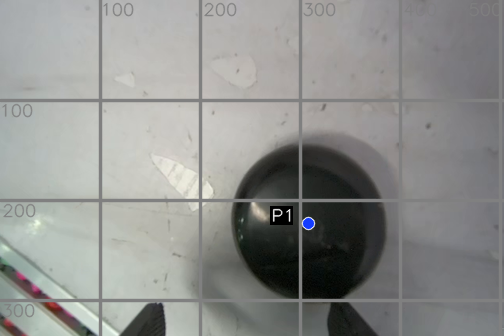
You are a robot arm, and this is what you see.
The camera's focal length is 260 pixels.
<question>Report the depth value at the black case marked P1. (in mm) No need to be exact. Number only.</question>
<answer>83</answer>
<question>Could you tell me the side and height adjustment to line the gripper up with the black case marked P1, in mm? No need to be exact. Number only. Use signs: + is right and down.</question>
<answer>[+21, -35]</answer>
